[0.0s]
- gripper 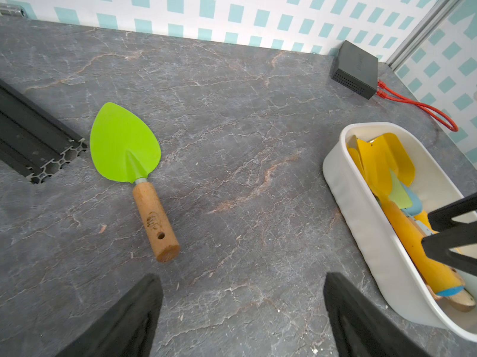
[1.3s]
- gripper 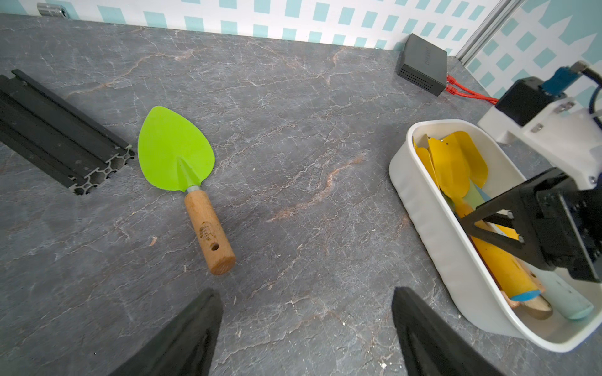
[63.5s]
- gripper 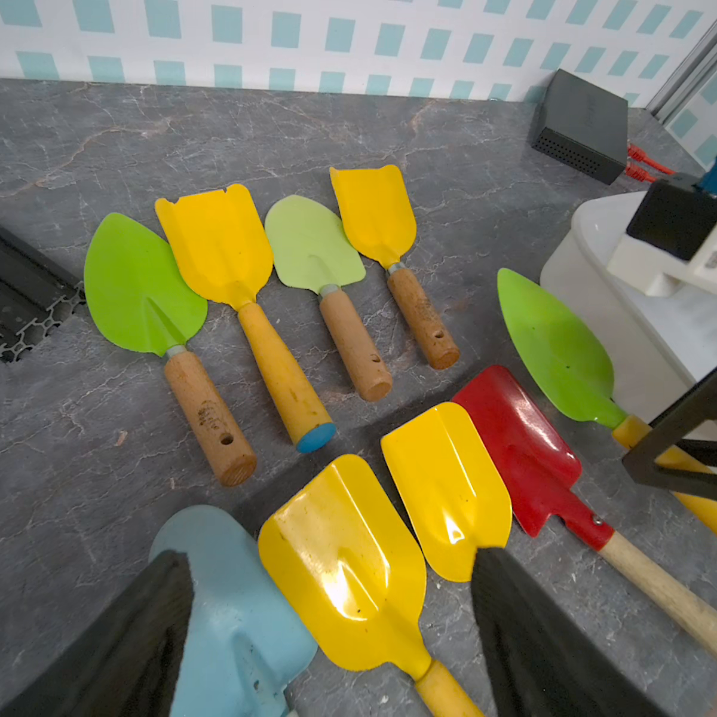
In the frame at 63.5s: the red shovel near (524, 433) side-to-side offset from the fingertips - 13.6 cm right.
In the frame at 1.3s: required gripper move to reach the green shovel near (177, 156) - 14.5 cm left, 0.3 cm up and 16.5 cm forward.
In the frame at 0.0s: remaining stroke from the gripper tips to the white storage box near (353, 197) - 15.7 cm.
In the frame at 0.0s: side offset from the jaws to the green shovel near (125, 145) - 14.2 cm left.
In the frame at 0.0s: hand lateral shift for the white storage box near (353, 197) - 14.8 cm right.
